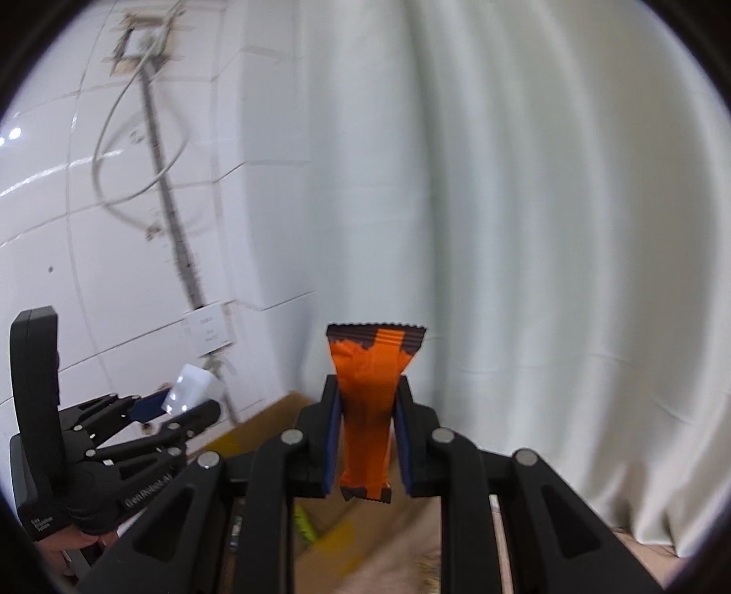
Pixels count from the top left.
From where this photo was taken, how far away is the box at pixel (284, 411) (millimetres)?
450 mm
Depth estimate for the orange snack packet at pixel (368, 411), please. (Unit: millimetres)
104 mm
How far is the spot at (427, 513) from me, looking through this camera (millimetres)?
351 mm
Depth reading at the spot at (284, 197) (millimetres)?
424 mm
Quick one: depth of the spot at (283, 241) (millimetres)?
439 mm
